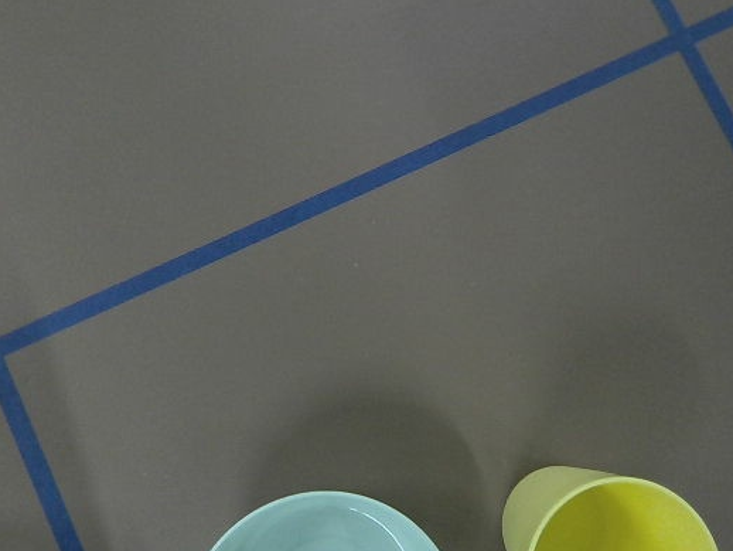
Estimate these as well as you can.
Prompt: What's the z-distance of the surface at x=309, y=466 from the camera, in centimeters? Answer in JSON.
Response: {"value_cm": 32}

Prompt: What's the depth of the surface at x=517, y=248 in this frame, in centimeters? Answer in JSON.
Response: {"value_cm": 34}

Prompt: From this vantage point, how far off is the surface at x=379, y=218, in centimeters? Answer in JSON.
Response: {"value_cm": 34}

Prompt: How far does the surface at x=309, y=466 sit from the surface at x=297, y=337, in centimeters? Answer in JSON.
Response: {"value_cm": 6}

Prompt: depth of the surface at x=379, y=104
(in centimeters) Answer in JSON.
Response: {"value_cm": 34}

